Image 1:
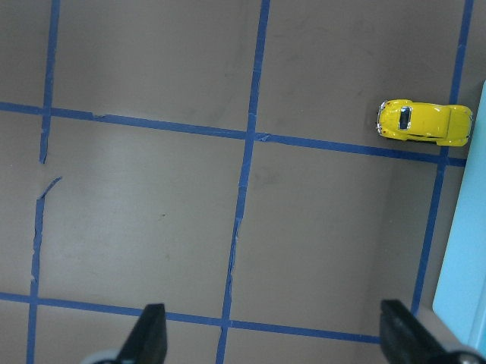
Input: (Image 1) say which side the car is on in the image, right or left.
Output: right
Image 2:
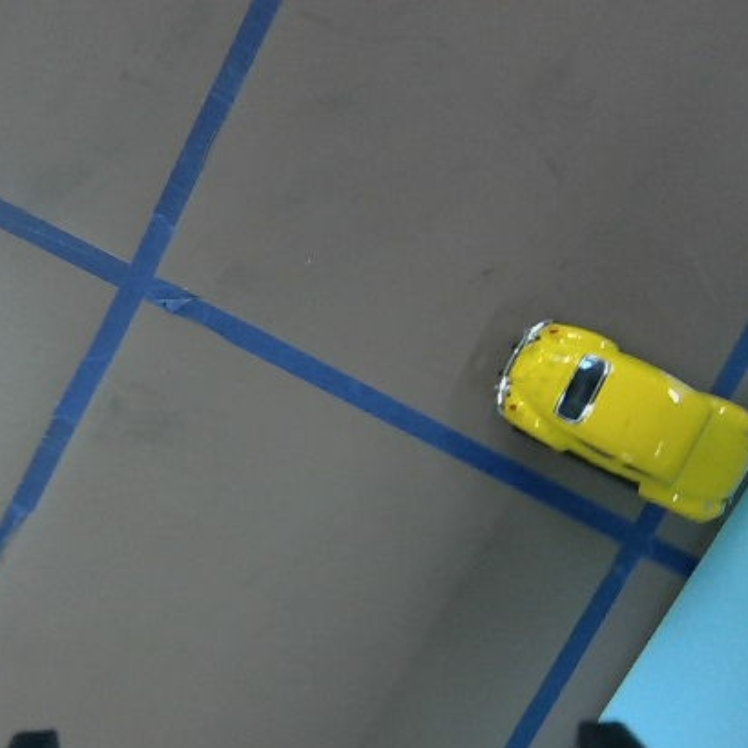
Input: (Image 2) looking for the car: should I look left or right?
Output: right
